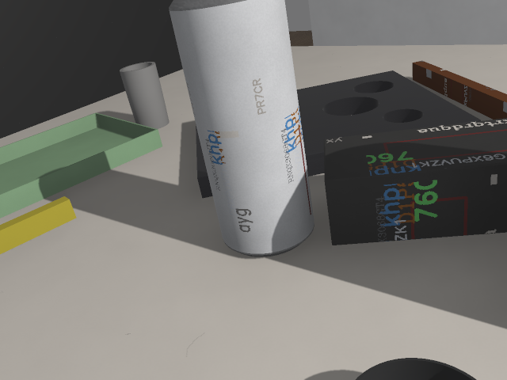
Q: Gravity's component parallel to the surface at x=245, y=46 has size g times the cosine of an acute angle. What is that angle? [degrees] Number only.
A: 0
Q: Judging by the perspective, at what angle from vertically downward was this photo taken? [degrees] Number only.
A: 64
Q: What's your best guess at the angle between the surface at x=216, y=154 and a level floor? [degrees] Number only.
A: 90
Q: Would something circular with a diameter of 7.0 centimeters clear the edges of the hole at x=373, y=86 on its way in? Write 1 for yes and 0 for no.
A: 0
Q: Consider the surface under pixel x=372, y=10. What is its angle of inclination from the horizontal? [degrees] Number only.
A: 90
